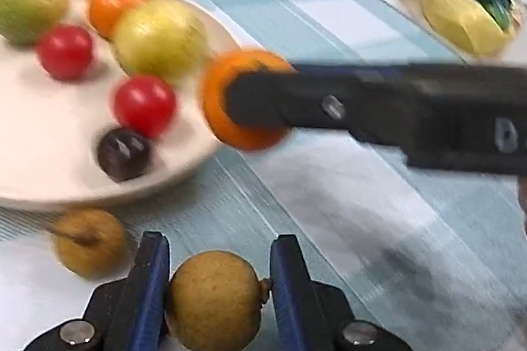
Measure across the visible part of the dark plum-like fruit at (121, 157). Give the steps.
Physical size ~ 2.3 cm
Edges: (105, 174), (143, 136)
Size in the image = sqrt((143 - 105)**2 + (174 - 136)**2) = 54 px
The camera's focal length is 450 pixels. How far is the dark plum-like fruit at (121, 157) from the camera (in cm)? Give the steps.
Distance from the camera = focal length * physical size / size in the image = 450 * 2.3 / 54 = 19.2 cm
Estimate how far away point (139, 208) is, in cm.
19.1
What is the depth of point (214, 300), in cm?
11.0
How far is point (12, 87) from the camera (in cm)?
22.9
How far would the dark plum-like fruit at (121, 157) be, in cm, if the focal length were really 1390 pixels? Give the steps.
Distance from the camera = focal length * physical size / size in the image = 1390 * 2.3 / 54 = 59.2 cm
